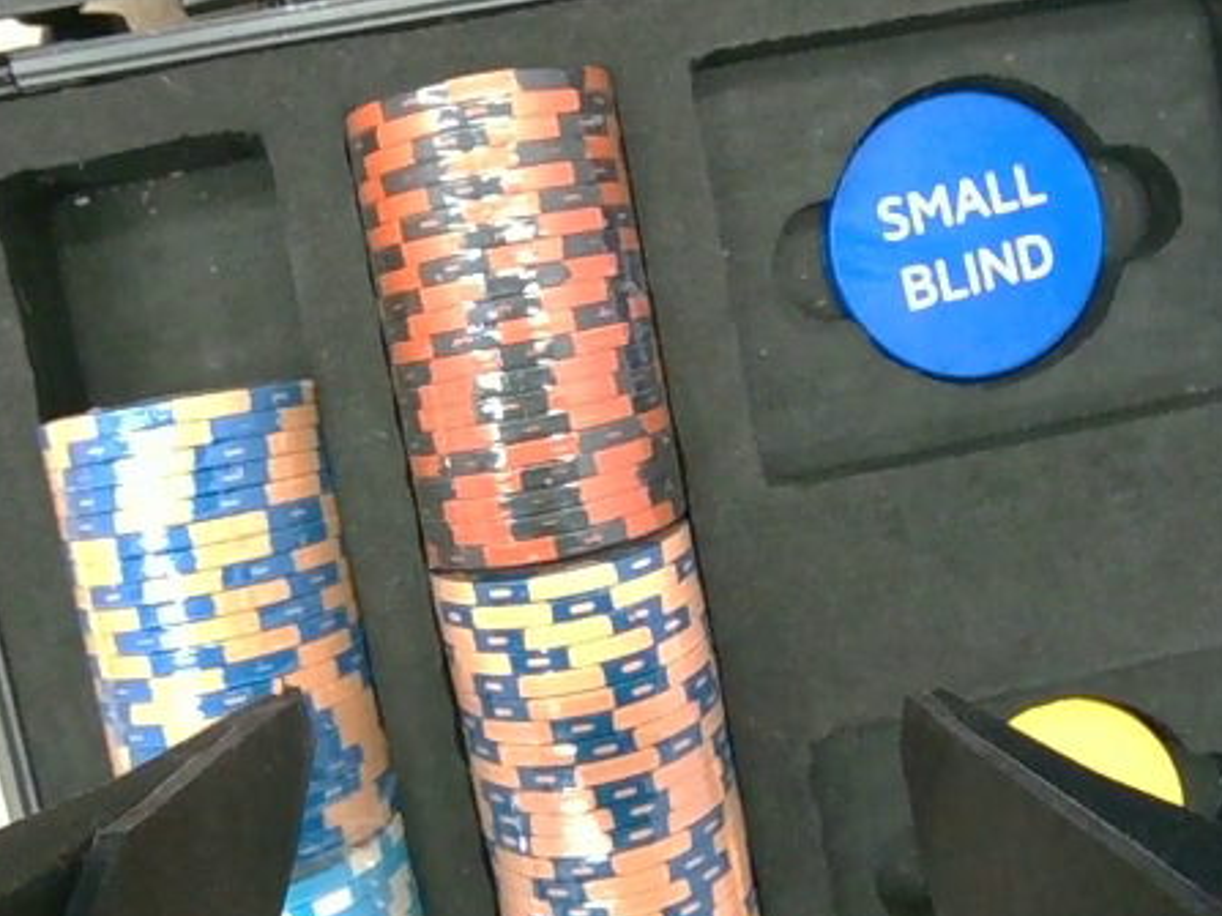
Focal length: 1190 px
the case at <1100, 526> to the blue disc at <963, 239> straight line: 53mm
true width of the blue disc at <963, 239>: 49mm
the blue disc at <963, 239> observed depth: 201mm
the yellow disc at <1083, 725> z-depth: 208mm
